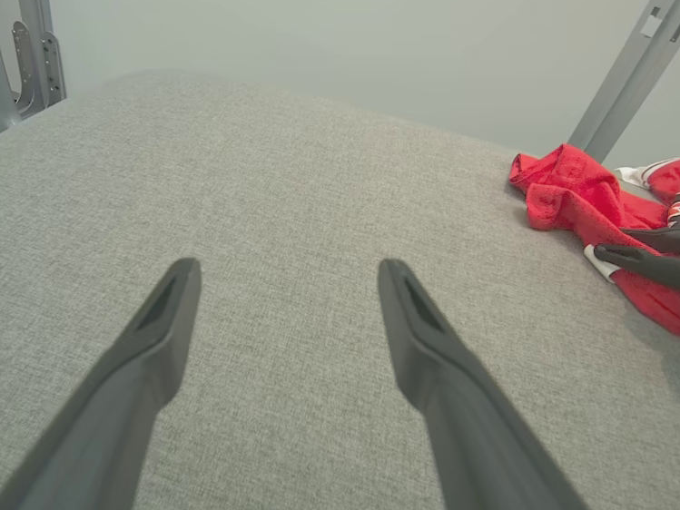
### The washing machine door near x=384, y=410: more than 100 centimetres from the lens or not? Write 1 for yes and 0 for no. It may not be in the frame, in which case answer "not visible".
not visible

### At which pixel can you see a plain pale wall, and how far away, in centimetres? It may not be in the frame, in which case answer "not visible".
x=331, y=9, 67.6 centimetres

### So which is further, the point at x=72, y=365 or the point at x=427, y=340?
point at x=72, y=365

